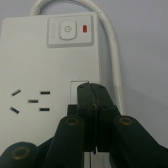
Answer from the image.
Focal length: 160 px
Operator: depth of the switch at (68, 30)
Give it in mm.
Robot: 127 millimetres
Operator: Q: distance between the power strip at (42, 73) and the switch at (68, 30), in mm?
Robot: 40 millimetres
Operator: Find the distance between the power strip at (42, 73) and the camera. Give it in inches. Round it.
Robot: 5 inches
